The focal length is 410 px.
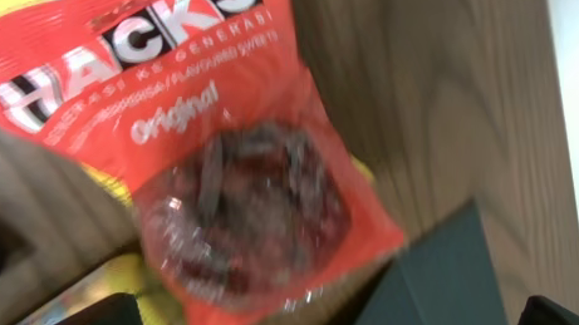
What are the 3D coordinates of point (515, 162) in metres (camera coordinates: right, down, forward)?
(0.176, 0.000, 0.302)

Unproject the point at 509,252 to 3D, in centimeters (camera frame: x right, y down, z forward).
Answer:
(18.9, 7.8, 33.3)

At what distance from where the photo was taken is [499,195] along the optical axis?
306mm

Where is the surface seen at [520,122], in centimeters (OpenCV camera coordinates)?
(17.3, -3.0, 29.2)

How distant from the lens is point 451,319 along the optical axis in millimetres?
329

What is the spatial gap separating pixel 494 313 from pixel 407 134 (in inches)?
8.29

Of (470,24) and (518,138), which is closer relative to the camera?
(470,24)

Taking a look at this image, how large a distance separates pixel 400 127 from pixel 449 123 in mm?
40

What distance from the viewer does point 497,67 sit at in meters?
0.268

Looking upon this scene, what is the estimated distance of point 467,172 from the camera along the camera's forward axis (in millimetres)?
286

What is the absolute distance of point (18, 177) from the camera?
0.618 ft

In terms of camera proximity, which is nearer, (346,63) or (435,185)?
(346,63)

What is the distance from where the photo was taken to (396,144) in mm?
256

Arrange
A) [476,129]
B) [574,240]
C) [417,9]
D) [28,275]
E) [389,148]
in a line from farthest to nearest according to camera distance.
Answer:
[574,240]
[476,129]
[389,148]
[417,9]
[28,275]

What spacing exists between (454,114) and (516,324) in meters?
0.240

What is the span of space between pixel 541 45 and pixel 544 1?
0.029m

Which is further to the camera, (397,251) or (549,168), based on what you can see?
(549,168)

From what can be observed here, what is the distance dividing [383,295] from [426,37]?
0.180 meters

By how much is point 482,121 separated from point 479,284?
5.68 inches

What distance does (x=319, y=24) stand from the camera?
21.6 centimetres

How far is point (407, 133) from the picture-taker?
0.843ft

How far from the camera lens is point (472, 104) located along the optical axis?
0.270 meters

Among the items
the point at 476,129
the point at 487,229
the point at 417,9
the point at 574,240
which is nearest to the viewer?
the point at 417,9
